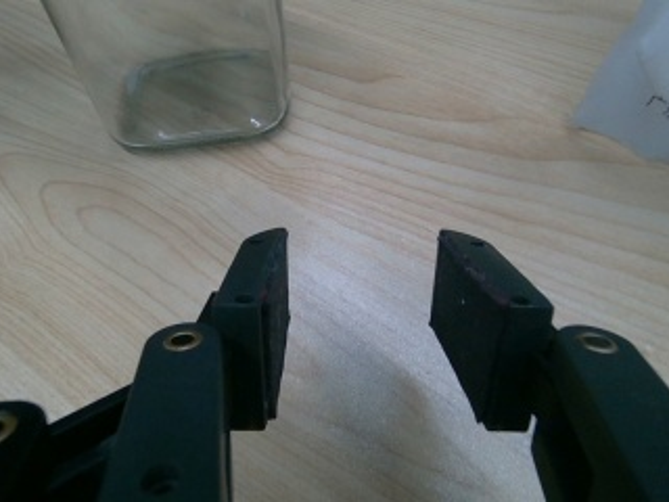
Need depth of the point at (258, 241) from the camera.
0.096 metres.

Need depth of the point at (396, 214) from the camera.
0.155 metres.

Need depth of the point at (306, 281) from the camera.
0.140 metres.

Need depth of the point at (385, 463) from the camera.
0.109 metres.

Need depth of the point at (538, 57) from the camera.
0.210 metres.

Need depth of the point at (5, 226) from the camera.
0.154 metres.

